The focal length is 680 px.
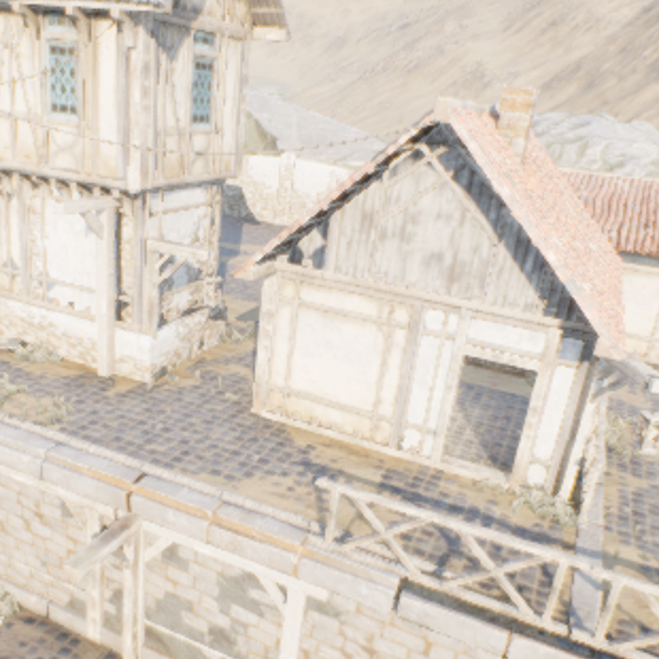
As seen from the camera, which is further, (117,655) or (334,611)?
(117,655)

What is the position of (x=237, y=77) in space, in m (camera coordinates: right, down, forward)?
(-2.08, -5.45, 15.05)

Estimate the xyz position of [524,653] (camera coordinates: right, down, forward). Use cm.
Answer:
(238, 403, 841)

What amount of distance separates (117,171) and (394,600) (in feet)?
28.9

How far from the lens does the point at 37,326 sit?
14.8 m

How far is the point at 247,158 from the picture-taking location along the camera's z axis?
32.6m

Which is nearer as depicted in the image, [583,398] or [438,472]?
[583,398]

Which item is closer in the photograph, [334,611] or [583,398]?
[334,611]

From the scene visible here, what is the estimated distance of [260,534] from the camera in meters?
9.54

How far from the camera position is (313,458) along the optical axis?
12.0 metres

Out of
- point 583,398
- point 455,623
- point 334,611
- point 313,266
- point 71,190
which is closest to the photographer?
point 455,623

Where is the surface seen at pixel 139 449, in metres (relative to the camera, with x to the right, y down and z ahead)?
(-3.33, 2.10, 11.45)

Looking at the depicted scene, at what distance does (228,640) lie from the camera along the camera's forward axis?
34.0 feet

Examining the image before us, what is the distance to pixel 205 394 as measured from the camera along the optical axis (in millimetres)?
13903

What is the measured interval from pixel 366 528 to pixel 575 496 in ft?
13.3

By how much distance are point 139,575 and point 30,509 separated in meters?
2.39

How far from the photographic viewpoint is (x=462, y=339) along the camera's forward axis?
11427 mm

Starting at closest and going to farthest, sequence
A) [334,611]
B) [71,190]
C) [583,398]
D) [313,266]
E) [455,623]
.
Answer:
[455,623] < [334,611] < [583,398] < [313,266] < [71,190]

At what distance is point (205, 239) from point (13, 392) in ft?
17.9

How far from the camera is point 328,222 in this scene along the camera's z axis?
11691 mm

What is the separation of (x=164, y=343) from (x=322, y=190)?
61.7 ft

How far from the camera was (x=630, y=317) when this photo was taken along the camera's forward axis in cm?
1927

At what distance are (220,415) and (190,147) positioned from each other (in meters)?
5.47
